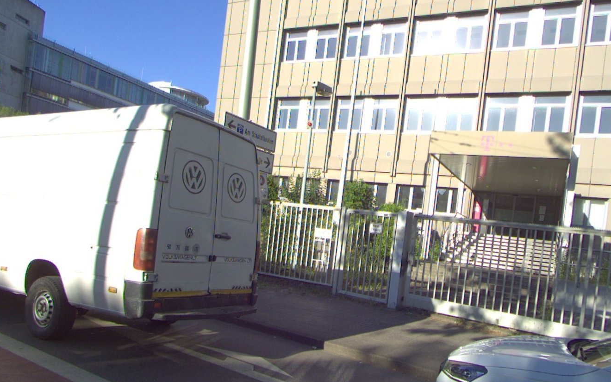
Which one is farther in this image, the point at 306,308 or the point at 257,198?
the point at 306,308

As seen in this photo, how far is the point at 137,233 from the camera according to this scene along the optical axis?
14.8 ft

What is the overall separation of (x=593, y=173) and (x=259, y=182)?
2255 cm

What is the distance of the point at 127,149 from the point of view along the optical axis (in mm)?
4880

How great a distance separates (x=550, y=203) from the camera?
23857 millimetres

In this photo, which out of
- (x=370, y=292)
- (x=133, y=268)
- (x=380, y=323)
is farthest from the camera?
(x=370, y=292)

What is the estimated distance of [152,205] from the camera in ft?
15.0

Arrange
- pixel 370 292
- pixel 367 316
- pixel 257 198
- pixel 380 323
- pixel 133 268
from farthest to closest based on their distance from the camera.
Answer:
pixel 370 292, pixel 367 316, pixel 380 323, pixel 257 198, pixel 133 268

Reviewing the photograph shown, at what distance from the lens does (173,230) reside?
186 inches

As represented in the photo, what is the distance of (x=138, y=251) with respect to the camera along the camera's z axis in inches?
175

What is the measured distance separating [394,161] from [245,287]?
76.2 ft

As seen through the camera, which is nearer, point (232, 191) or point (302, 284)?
point (232, 191)

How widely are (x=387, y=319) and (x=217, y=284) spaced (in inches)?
164

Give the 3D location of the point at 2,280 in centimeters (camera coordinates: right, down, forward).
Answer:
(-363, 105, 561)

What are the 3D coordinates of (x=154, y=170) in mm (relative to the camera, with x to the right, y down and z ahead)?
(-1489, -190, 4646)

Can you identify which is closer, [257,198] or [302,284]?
[257,198]

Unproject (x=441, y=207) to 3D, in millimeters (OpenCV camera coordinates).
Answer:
(9244, 1080, 30554)

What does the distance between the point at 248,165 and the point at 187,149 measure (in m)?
1.05

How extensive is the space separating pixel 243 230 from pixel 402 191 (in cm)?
2465

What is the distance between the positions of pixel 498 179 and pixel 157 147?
18881mm

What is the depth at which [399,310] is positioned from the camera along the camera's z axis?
921 cm

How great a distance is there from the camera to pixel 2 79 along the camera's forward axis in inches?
2360

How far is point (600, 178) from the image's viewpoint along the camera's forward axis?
2246cm
